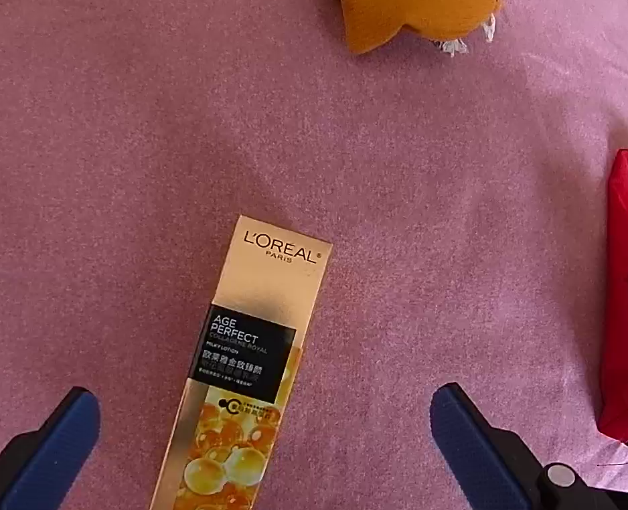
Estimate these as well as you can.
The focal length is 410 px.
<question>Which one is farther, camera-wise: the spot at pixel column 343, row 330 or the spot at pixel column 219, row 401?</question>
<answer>the spot at pixel column 343, row 330</answer>
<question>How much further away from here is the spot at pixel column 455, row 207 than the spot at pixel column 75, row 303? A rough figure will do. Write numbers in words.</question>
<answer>five centimetres</answer>
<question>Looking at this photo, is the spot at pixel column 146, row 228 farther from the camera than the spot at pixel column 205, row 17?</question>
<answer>no</answer>
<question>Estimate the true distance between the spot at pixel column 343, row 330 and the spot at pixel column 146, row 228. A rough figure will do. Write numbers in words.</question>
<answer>nine centimetres</answer>
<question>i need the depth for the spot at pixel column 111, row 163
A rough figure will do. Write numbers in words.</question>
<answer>sixteen centimetres</answer>
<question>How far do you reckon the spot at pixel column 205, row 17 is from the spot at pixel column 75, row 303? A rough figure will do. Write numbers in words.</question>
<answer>fifteen centimetres</answer>
